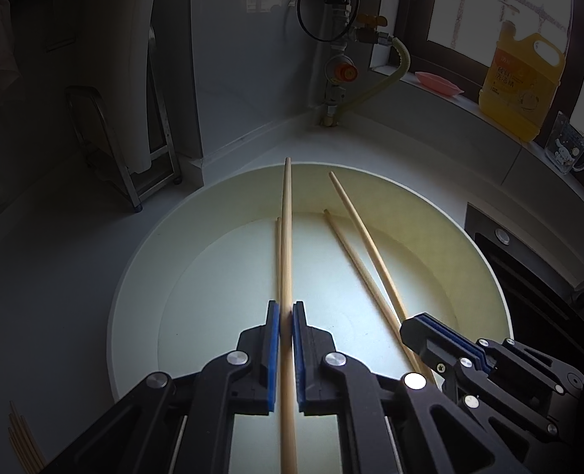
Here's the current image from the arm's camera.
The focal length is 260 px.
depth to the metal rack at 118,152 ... 22 centimetres
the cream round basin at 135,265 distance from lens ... 15 centimetres
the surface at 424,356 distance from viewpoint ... 11 centimetres
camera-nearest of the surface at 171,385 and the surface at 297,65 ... the surface at 171,385
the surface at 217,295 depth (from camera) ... 20 centimetres
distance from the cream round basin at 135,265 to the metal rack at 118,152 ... 15 centimetres
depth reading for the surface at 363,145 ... 45 centimetres
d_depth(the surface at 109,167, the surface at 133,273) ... 17 centimetres
